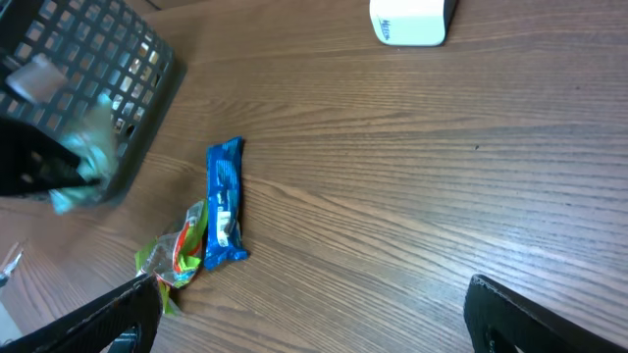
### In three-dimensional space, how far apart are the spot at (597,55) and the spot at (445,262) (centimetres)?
Roughly 24.2 centimetres in a straight line.

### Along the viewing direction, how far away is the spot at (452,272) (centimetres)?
About 29.7 centimetres from the camera.

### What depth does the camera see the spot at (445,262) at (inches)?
I'd say 11.9 inches.

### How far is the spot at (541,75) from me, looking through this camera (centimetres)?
Maybe 31.6 centimetres.

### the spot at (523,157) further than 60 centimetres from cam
no

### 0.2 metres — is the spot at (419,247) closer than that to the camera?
no

